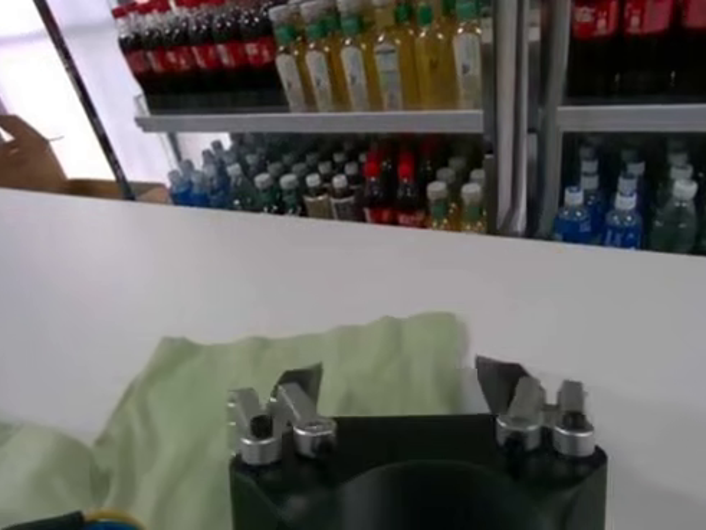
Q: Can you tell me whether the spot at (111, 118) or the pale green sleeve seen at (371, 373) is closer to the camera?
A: The pale green sleeve seen at (371, 373)
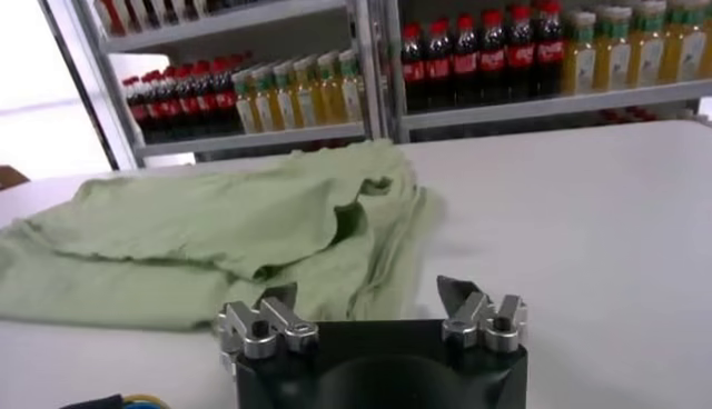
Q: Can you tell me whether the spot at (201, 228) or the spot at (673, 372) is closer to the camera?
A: The spot at (673, 372)
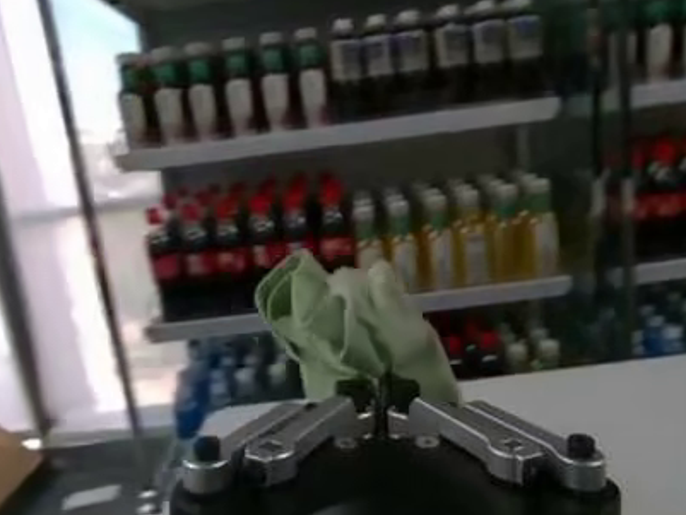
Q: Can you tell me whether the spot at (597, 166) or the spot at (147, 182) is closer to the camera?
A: The spot at (597, 166)
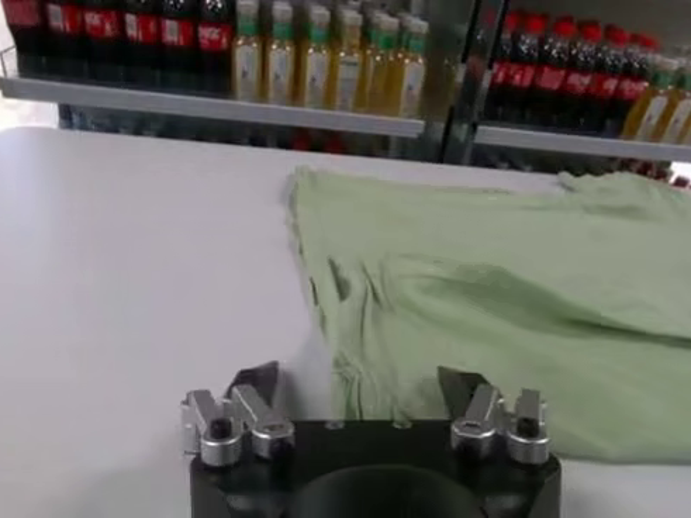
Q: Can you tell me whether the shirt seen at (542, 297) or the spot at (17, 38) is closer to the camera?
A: The shirt seen at (542, 297)
